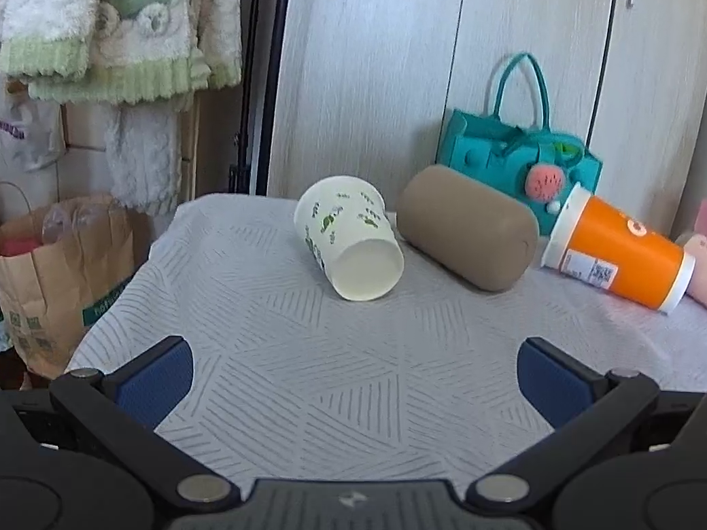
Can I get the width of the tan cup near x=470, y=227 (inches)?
My estimate is 3.0 in.
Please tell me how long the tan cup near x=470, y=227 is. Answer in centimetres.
12.3 cm, roughly.
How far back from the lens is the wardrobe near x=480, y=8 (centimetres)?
Its depth is about 92.5 cm.
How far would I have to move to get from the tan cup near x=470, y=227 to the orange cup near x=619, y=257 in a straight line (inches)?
About 5.7 in.
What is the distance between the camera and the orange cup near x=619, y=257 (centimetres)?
The orange cup near x=619, y=257 sits about 39.4 cm away.
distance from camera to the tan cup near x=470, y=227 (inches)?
Depth: 14.9 in.
